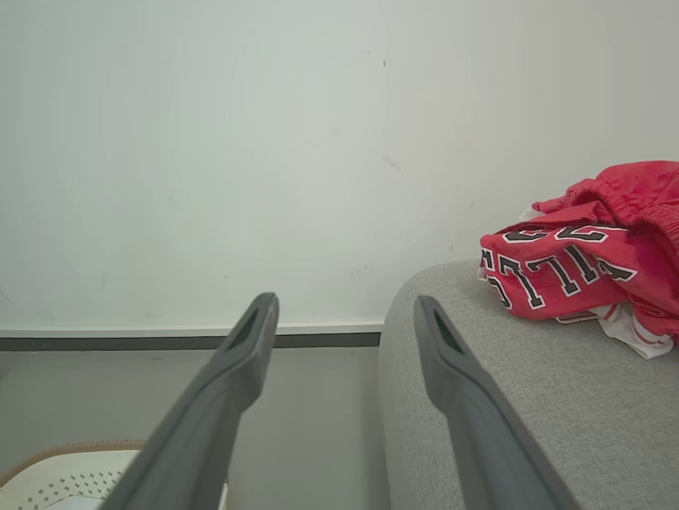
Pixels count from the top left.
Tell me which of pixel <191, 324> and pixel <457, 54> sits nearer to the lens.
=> That's pixel <457, 54>.
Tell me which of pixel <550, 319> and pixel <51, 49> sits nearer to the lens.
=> That's pixel <550, 319>.
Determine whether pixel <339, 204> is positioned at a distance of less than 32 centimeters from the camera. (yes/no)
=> no
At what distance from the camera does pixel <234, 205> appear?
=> It's 69.3 centimeters away.
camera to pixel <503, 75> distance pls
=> About 58.8 centimeters from the camera.
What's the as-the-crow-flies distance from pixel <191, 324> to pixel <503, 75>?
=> About 81.2 centimeters.
